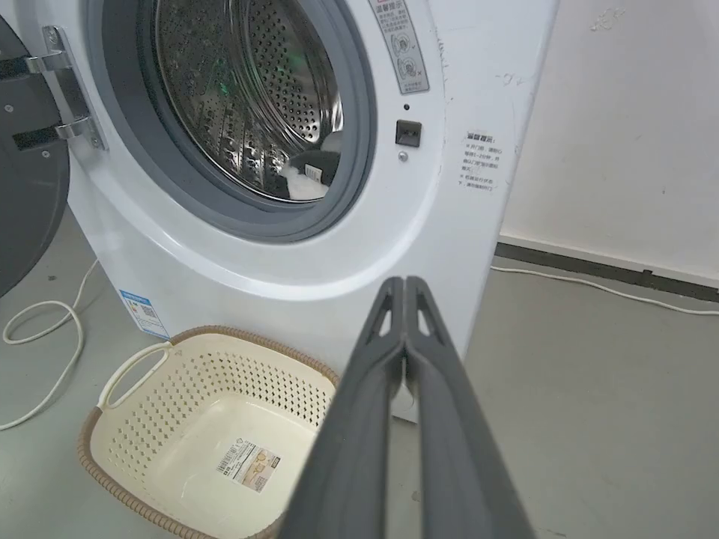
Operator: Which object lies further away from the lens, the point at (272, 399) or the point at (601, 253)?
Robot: point at (601, 253)
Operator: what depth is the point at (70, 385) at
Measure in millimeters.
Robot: 705
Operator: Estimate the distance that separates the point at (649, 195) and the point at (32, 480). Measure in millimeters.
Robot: 1222
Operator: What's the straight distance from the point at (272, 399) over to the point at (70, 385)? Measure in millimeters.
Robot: 394
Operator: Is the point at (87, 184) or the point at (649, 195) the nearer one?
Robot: point at (87, 184)
